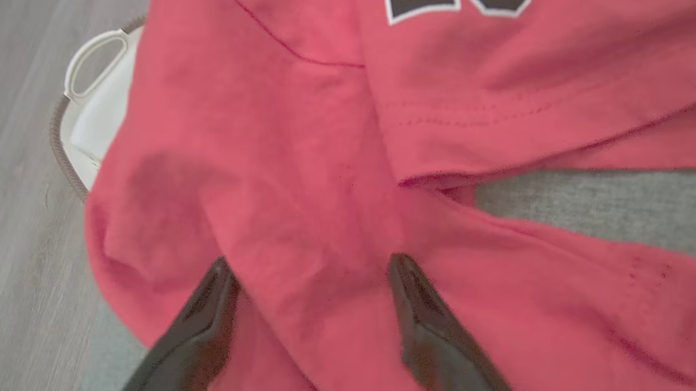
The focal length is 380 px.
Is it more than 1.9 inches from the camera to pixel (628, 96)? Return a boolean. true
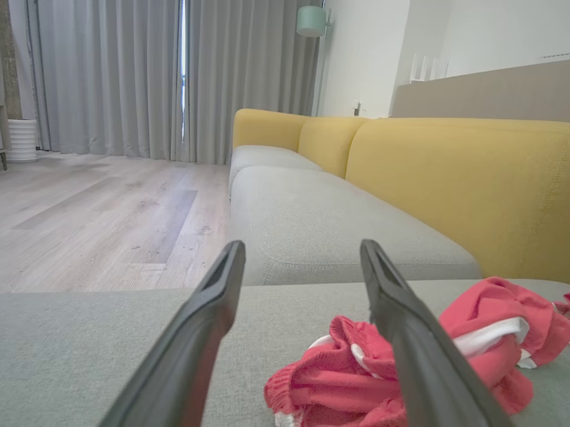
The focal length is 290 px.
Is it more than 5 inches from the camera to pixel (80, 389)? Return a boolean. true
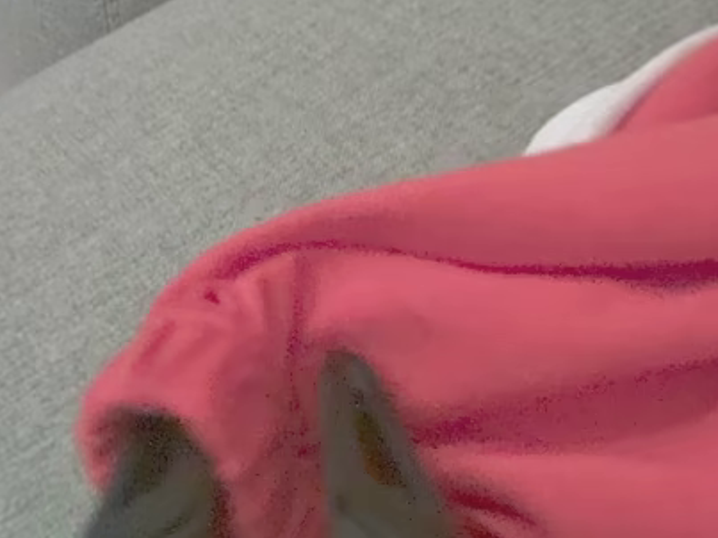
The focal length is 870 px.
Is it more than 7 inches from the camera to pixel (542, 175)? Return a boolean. false
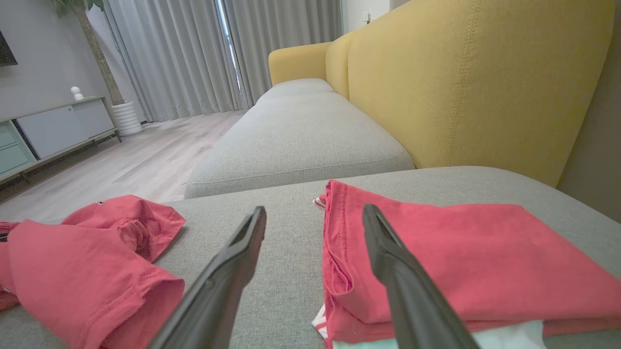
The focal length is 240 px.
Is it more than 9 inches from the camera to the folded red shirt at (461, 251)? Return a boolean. false
